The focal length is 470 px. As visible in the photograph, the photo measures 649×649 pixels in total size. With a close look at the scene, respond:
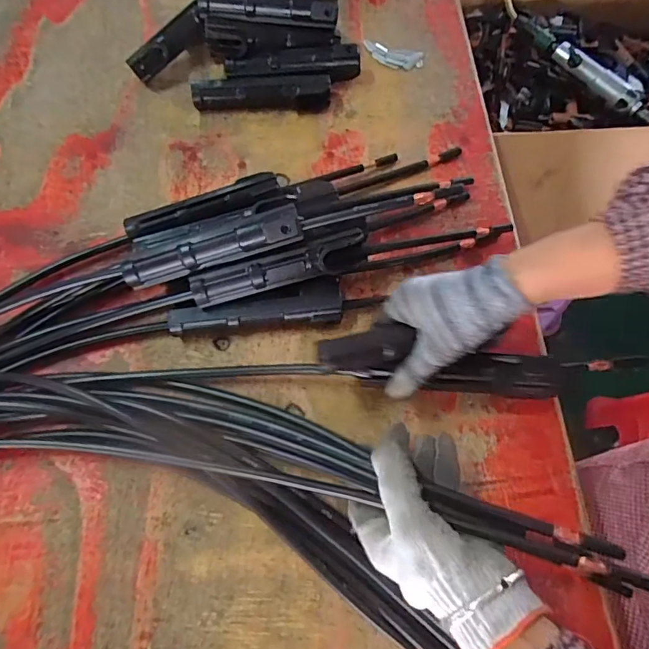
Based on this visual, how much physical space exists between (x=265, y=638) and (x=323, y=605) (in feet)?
0.16

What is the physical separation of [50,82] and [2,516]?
0.50 m

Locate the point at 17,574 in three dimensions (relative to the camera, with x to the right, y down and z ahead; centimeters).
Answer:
(-23.8, 19.4, 36.8)

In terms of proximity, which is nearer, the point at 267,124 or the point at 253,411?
the point at 253,411

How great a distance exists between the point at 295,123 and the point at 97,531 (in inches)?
18.09

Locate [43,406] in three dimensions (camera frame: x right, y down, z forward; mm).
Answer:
(-233, 68, 391)

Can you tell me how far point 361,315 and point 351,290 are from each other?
0.03 m

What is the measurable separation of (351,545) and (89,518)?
8.37 inches

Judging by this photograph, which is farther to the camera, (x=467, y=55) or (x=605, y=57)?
(x=605, y=57)

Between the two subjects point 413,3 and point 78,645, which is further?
point 413,3

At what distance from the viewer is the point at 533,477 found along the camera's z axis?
15.50 inches

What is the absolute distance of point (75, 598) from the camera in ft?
1.19

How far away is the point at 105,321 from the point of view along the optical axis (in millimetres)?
430

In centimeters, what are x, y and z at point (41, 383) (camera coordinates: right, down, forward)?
(-23.9, 5.0, 39.9)

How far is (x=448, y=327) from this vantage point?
0.33 m

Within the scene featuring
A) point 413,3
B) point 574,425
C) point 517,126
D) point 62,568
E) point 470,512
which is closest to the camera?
point 470,512

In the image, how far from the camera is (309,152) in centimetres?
53.0

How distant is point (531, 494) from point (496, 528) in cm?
9.0

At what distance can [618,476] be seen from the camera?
523mm

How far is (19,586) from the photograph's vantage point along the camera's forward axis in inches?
14.35

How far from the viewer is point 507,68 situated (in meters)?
0.78

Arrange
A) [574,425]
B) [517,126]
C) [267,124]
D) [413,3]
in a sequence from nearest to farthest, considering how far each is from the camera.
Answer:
[267,124] < [413,3] < [517,126] < [574,425]

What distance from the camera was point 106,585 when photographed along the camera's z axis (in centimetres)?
36.6
